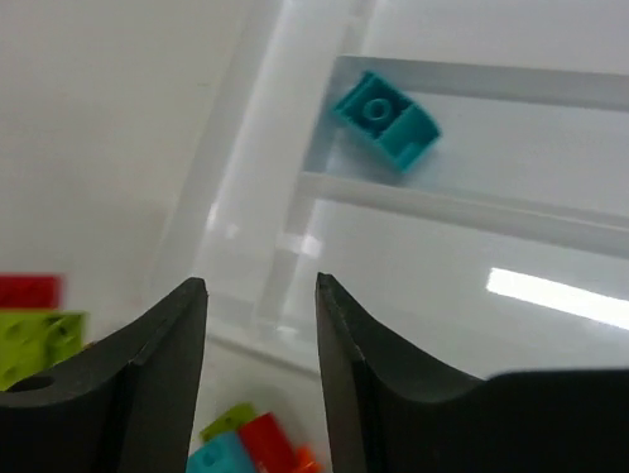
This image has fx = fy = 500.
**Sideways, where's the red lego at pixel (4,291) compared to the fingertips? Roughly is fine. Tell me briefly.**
4 inches to the left, roughly.

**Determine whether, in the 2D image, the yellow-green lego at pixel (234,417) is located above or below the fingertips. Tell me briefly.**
The yellow-green lego at pixel (234,417) appears below the fingertips in the 2D image.

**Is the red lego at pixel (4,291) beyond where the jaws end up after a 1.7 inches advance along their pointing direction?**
Nope.

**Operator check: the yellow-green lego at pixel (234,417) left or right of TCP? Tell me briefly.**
Left!

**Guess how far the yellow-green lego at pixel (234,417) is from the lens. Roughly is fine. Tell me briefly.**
The camera is 11 inches from the yellow-green lego at pixel (234,417).

